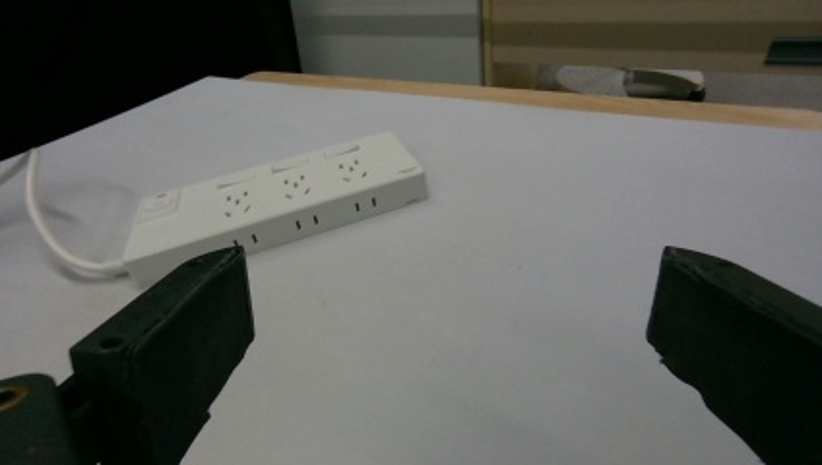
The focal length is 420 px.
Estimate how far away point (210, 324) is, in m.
0.075
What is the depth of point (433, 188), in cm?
33.5
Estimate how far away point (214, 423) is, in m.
0.196
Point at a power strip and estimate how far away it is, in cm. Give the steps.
Pixel: (278, 202)
Edge pixels: (126, 247), (413, 160)
Size in the image = √((413 - 126)² + (247 - 160)²) = 300 px
Physical size ≈ 20.9 cm
Depth = focal length · physical size / size in the image = 420 · 20.9 / 300 = 29.3 cm
